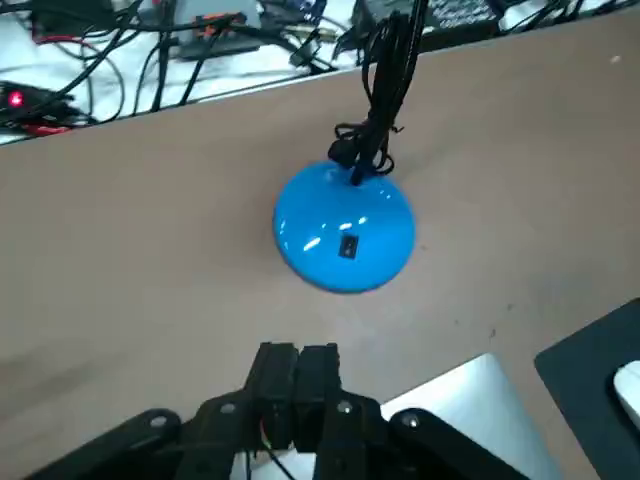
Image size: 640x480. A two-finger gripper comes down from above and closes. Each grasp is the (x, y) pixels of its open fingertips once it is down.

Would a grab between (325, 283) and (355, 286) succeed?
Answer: No

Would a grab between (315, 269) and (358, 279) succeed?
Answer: No

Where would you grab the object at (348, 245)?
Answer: [[324, 248], [363, 256]]

